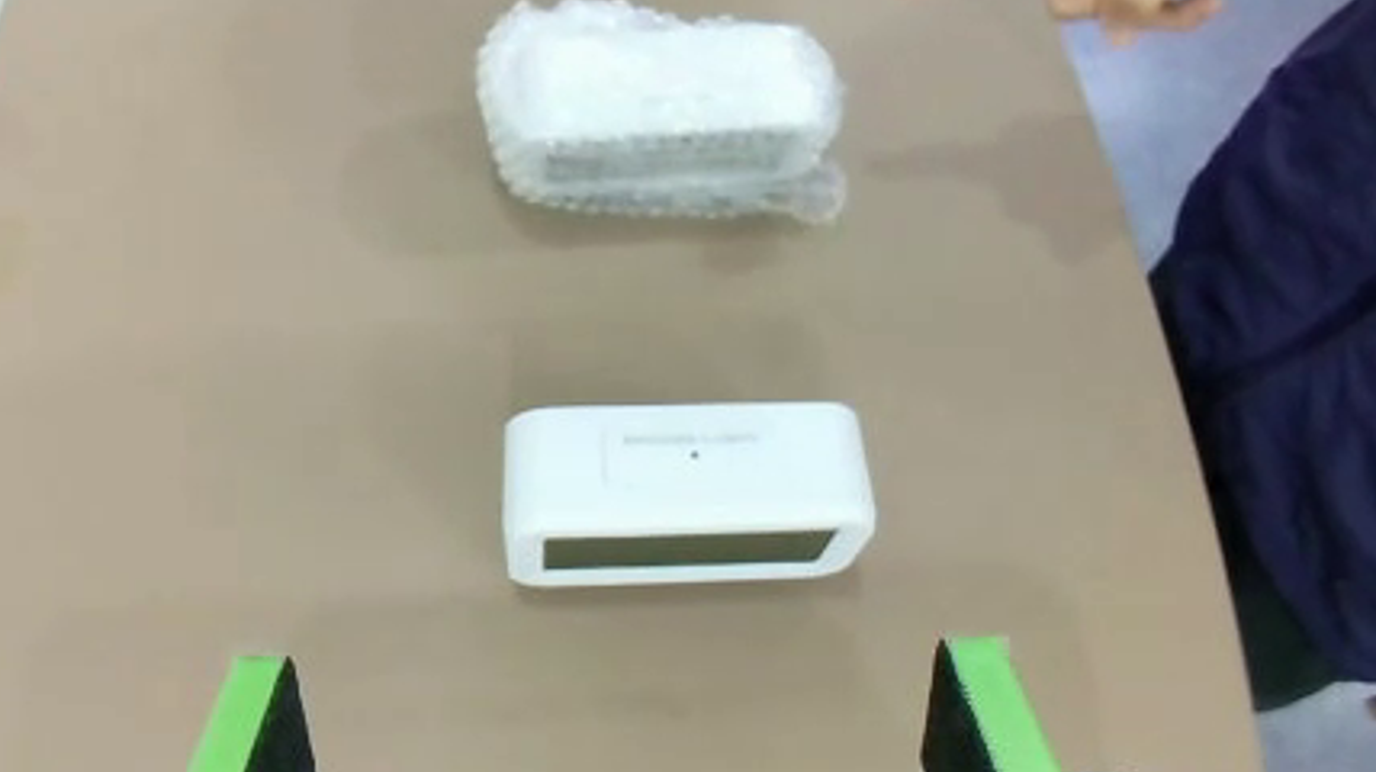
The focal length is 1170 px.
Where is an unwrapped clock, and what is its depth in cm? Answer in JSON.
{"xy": [689, 490], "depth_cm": 40.8}
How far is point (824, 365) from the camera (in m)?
0.51
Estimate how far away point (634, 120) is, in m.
0.48
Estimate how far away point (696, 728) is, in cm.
43.9
